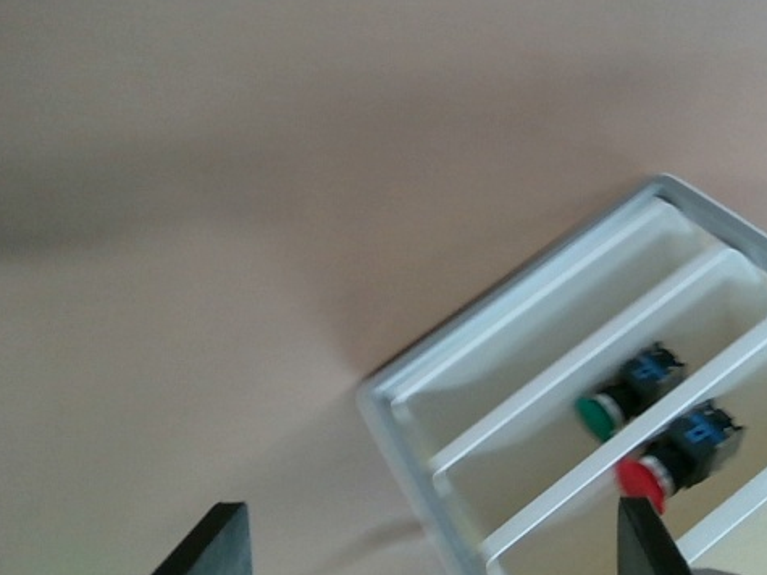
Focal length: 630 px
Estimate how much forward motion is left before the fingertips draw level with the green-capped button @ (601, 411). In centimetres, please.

Roughly 26.1 centimetres.

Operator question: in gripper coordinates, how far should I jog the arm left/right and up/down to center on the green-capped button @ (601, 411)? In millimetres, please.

95 millimetres right / 53 millimetres down.

